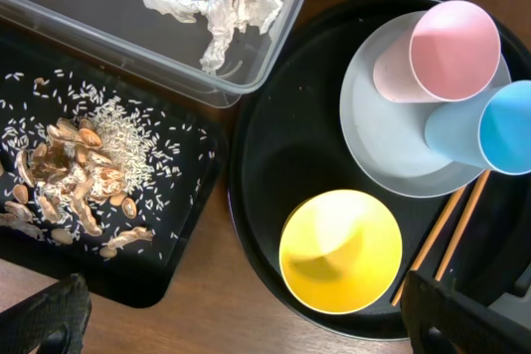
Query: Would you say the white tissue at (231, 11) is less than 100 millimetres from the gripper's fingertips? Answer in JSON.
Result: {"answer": false}
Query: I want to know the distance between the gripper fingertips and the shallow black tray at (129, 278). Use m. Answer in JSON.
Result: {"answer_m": 0.270}
